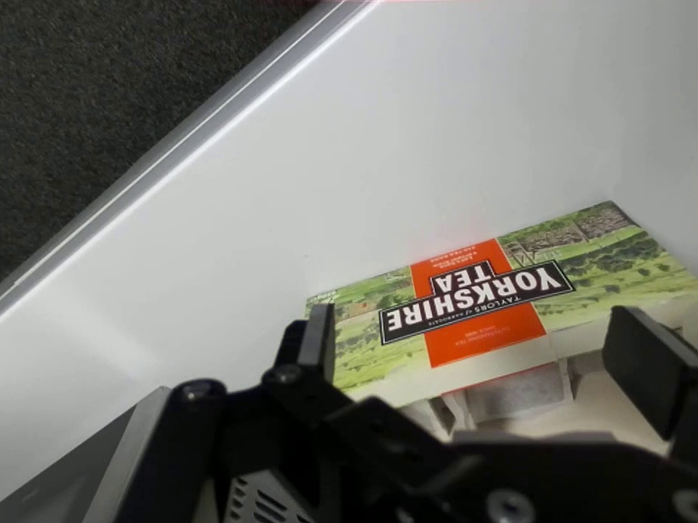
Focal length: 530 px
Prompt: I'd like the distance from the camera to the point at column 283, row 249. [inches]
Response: 15.6 inches

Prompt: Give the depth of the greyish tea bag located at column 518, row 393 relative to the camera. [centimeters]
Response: 39.1 centimeters

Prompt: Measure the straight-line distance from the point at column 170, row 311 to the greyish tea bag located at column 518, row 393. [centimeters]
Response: 27.4 centimeters

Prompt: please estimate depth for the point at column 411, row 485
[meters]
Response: 0.077 meters

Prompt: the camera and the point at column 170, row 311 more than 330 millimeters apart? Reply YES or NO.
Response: YES

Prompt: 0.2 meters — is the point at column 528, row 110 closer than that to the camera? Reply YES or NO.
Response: NO

